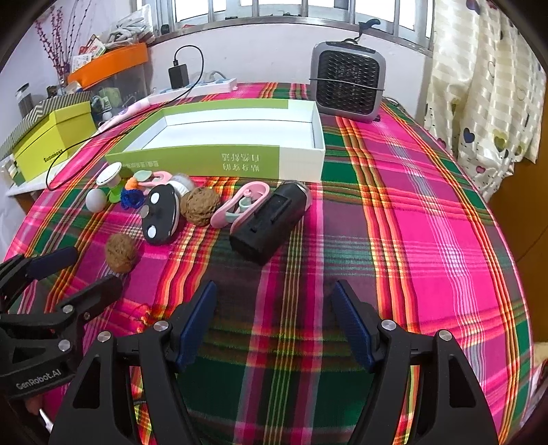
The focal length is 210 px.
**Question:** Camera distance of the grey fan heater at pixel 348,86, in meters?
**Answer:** 0.246 meters

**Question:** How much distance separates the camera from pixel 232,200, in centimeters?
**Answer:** 14.7 centimeters

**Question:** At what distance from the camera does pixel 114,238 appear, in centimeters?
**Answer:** 11.9 centimeters

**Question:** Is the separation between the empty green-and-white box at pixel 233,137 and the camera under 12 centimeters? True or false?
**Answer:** false

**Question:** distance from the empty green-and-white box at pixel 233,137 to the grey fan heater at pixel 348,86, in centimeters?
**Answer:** 18.9 centimeters

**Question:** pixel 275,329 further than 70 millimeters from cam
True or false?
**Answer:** true

